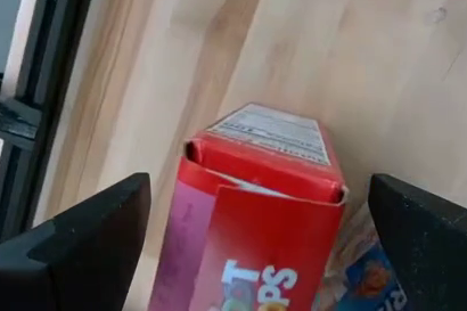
> Find: distance between gripper tips and the red cereal box at 257,227. Tell me briefly.
Looks like 25 millimeters.
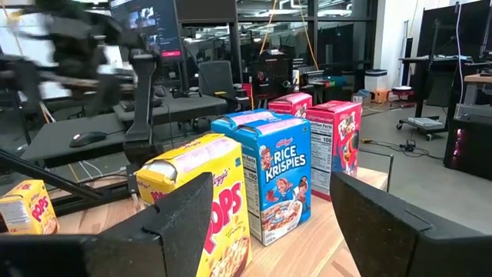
> Find: distance between gripper tips and the boxes at 274,181. Tell me briefly.
Looks like 168 millimeters.
